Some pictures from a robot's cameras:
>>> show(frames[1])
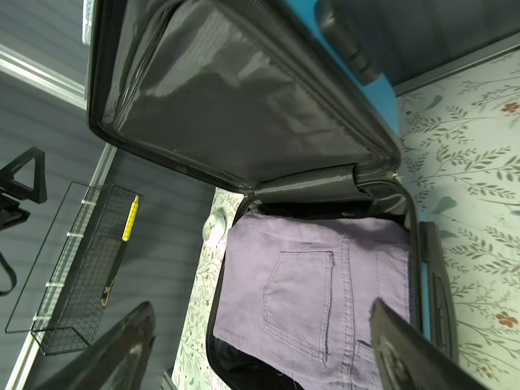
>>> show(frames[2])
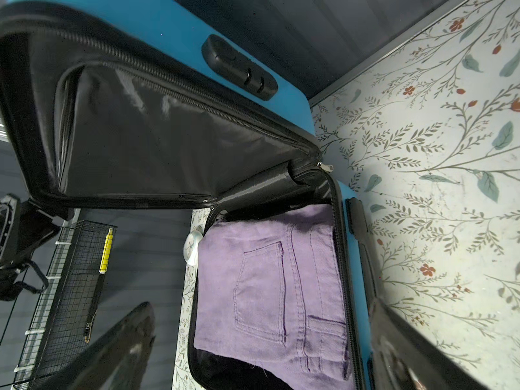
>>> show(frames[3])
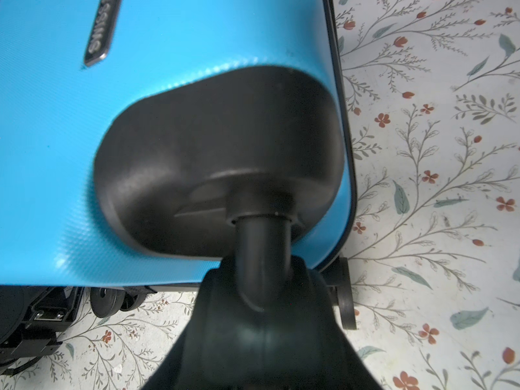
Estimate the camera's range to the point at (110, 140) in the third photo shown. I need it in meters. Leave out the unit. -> 0.066
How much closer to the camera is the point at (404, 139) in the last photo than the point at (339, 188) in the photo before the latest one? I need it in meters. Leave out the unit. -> 0.045
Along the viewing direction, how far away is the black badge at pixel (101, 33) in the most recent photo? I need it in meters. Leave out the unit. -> 0.090
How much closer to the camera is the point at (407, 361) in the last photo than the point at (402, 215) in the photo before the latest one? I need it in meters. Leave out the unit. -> 0.107
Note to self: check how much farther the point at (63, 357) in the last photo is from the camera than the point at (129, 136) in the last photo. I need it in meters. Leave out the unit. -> 0.270
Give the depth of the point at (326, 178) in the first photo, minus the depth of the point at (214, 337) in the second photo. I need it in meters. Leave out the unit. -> -0.075
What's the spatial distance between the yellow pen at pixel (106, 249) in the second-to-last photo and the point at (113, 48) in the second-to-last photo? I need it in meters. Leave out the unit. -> 0.618
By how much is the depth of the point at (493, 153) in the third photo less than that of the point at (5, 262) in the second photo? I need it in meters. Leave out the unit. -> 0.084
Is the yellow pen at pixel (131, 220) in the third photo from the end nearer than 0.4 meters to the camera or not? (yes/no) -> no
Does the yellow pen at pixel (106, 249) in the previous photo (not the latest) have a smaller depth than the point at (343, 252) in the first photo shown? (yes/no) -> no
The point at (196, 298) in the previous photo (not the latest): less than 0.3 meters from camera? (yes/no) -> no
